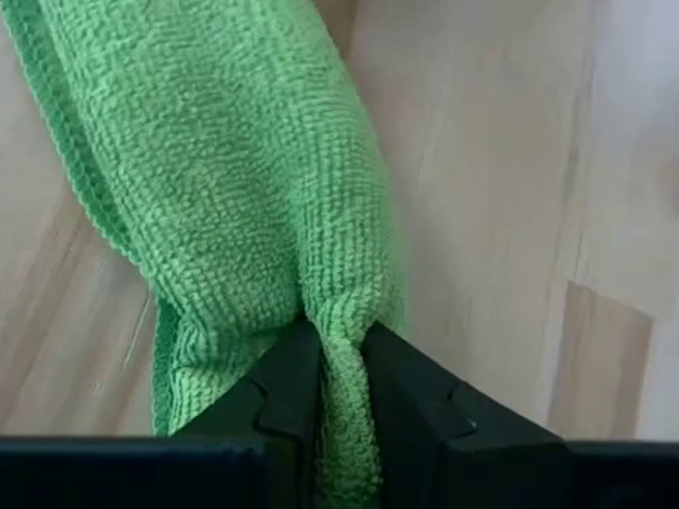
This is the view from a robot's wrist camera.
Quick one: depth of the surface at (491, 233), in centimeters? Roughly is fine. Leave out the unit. 13
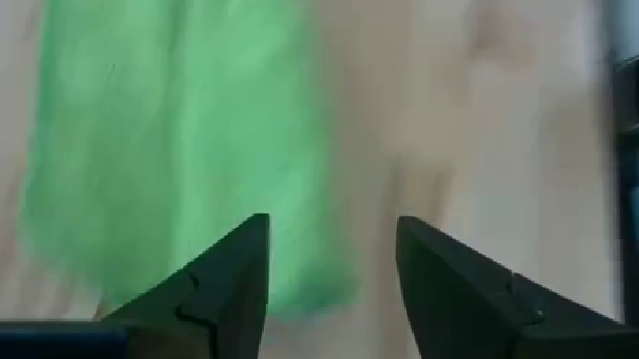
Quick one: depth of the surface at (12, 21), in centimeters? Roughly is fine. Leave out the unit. 14
